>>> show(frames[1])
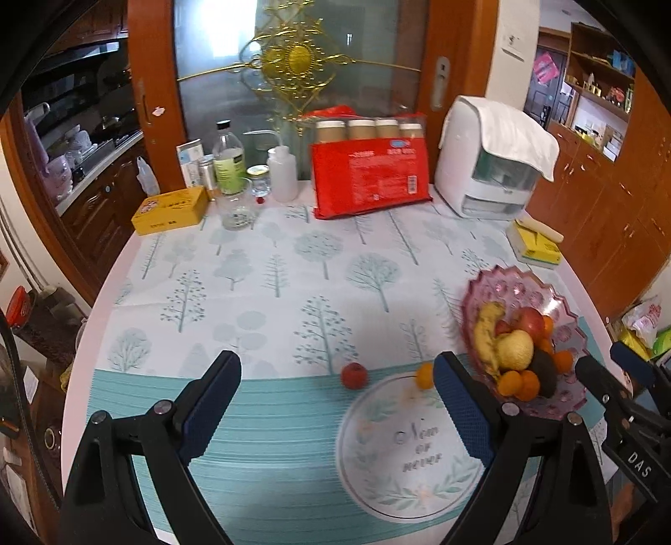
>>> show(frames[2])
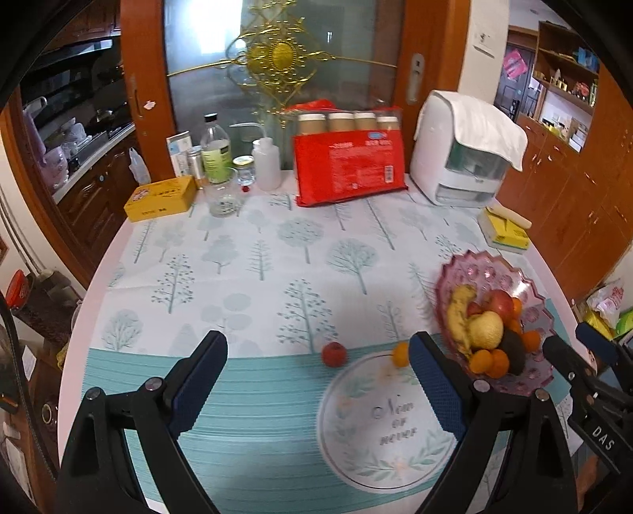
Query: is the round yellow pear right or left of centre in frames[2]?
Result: right
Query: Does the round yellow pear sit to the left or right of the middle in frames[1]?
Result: right
